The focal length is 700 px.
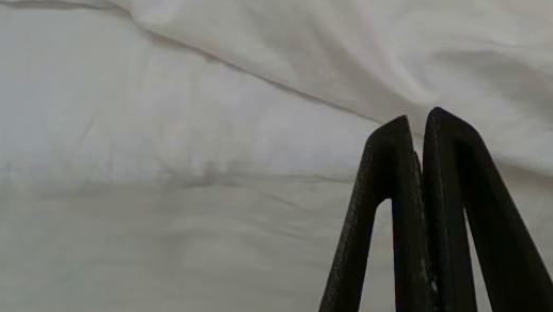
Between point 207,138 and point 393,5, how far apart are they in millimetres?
131

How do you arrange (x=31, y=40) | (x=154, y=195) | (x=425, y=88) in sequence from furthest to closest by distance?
(x=31, y=40)
(x=154, y=195)
(x=425, y=88)

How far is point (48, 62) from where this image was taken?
45.5cm

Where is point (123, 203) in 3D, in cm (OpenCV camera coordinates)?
(-9.0, 2.8, 42.9)

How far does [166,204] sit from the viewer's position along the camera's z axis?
1.404ft

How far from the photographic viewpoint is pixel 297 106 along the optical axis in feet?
1.356

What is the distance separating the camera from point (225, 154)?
41.1 centimetres

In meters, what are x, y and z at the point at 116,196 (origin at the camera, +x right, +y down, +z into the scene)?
(-0.093, 0.024, 0.427)

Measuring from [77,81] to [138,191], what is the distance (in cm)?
7.9

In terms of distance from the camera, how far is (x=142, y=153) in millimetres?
418

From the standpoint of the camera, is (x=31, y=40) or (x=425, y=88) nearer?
(x=425, y=88)

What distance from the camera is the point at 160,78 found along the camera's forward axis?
1.423 feet

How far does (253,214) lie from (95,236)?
100 millimetres

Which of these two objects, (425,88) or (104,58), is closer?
(425,88)

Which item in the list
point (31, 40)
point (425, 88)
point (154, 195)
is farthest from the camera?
point (31, 40)

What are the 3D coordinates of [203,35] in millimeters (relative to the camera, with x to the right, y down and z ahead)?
(-43, -72, 428)

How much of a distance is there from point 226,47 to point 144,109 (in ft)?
0.200

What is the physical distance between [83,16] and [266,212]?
18.1cm

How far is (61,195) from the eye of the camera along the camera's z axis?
1.413ft

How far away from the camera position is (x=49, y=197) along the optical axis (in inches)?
17.02

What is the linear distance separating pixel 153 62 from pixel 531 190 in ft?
0.792

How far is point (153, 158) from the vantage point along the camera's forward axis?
0.417 metres
